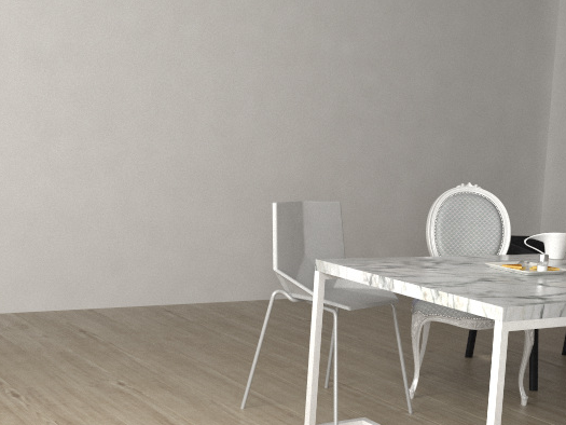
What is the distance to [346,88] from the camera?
19.1 ft

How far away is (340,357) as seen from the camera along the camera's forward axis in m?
4.29

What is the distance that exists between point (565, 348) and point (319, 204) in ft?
5.64

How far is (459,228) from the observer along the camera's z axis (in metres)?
3.95

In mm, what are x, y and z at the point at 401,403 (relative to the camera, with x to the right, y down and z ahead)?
(446, 721, 3579)

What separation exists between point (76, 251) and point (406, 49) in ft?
7.96

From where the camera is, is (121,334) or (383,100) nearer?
(121,334)

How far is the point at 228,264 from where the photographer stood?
5514 mm

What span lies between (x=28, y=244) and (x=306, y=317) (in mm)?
1471

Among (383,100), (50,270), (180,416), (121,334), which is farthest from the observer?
(383,100)

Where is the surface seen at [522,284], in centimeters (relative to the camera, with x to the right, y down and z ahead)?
(72, 22, 283)

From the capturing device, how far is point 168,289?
5.34m

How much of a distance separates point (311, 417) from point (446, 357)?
141cm

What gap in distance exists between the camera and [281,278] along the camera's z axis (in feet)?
11.1

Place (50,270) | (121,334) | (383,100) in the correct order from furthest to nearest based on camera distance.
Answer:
(383,100), (50,270), (121,334)

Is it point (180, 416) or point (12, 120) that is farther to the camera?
point (12, 120)

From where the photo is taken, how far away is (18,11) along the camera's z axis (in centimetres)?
477

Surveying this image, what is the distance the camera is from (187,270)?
5.38 metres

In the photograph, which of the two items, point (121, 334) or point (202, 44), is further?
point (202, 44)

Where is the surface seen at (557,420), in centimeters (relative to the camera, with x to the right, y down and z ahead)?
(101, 77, 345)

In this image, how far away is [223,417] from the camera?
3.31m

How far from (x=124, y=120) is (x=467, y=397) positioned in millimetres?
2405

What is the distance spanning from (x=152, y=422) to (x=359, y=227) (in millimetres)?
2950
